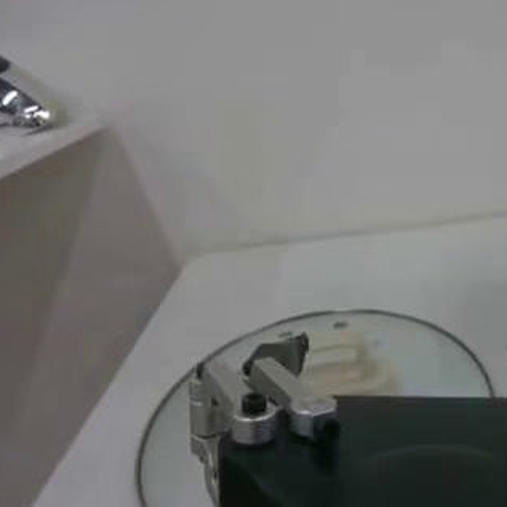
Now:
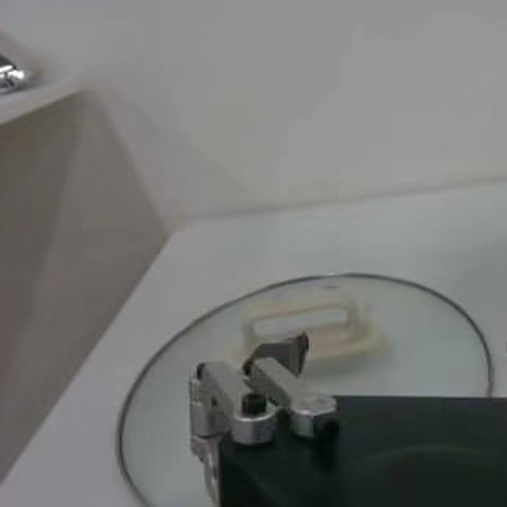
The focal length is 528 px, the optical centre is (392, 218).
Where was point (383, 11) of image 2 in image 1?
[391, 55]
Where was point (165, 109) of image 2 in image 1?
[181, 146]
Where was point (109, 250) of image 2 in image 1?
[122, 280]
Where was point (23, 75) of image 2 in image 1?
[48, 116]
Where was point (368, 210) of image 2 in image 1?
[375, 244]
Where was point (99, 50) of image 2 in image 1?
[120, 90]
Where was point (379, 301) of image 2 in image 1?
[387, 338]
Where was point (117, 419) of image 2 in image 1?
[136, 454]
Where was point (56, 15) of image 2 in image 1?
[80, 57]
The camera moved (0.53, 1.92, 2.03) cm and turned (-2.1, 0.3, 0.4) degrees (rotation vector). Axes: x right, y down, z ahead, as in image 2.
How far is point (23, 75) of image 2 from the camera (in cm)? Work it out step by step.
Match in image 1: (48, 116)
Lens distortion: too large to triangulate
Depth by eye ≈ 56.9 cm
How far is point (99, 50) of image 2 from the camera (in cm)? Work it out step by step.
Match in image 1: (120, 90)
Lens distortion: small
Corrected for the turn = (120, 90) rotated by (2.1, -0.3, -0.4) degrees = (113, 71)
Shift in y = 71 − 50 = 21 px
Pixels from centre = 71 − 218 = -147 px
Depth = (focal length × move down − pixels from centre × move ahead) / shift = (528 × 1.92 − (-147) × 2.03) / 21 = (1013.76 − (-298.41)) / 21 = 1312.17 / 21 = 62.5 cm
